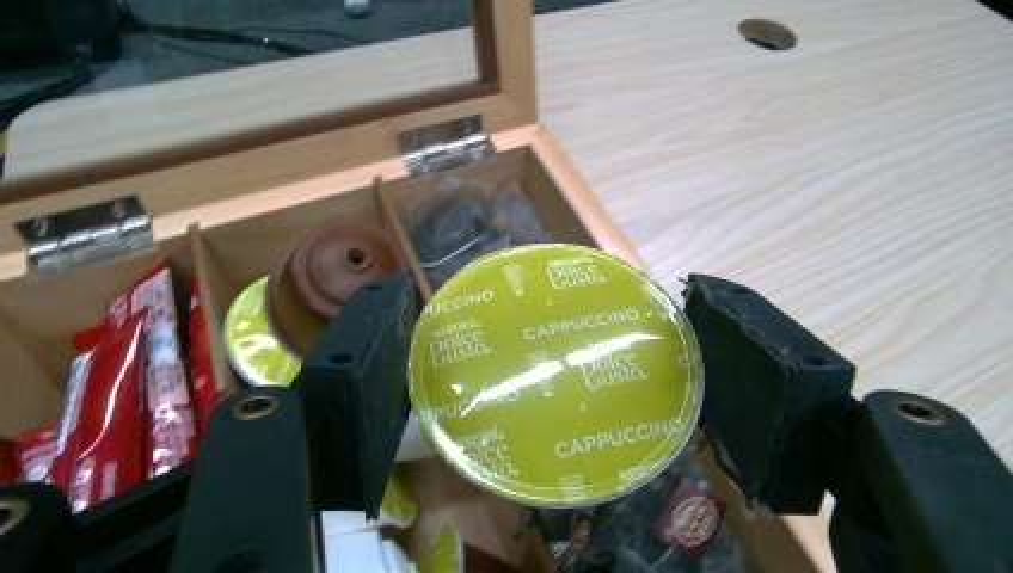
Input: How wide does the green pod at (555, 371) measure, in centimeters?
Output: It's about 5.0cm across.
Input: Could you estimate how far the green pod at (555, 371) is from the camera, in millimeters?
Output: 87mm, roughly.
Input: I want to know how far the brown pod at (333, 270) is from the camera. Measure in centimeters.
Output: It's about 16.5cm away.
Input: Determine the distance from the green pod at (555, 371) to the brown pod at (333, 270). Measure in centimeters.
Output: Somewhere around 10.2cm.
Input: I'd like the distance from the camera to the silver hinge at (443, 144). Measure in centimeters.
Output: Maybe 22.5cm.
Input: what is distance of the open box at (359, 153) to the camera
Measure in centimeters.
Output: It's roughly 21.4cm from the lens.
